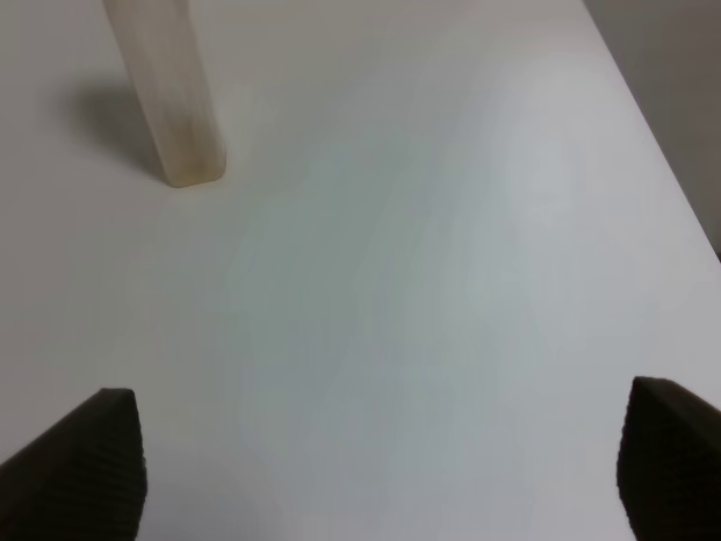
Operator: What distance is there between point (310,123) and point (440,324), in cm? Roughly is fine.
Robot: It comes to 17 cm.
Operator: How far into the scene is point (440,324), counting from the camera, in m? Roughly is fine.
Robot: 0.37 m, roughly.
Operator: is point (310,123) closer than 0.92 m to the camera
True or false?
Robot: true
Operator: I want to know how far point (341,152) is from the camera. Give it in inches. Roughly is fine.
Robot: 18 in or so.
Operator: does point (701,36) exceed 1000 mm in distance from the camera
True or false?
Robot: false
